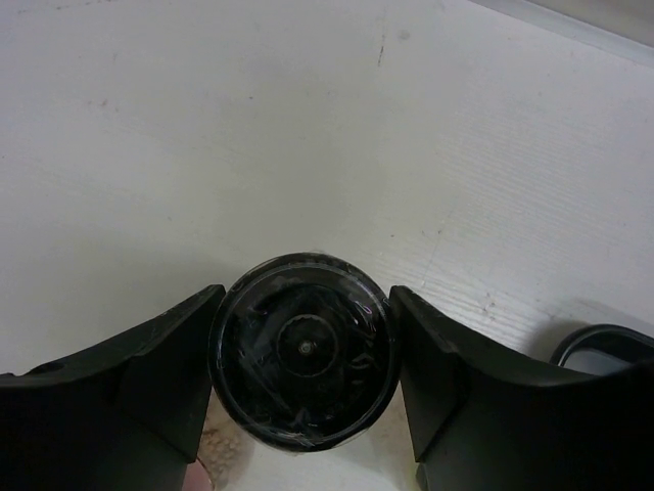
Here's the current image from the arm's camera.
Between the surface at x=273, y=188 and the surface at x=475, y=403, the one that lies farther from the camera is the surface at x=273, y=188.
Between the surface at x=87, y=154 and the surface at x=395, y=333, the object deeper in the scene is the surface at x=87, y=154.
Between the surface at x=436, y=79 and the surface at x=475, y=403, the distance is 26.8 cm.
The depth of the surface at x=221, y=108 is 27.9 cm.
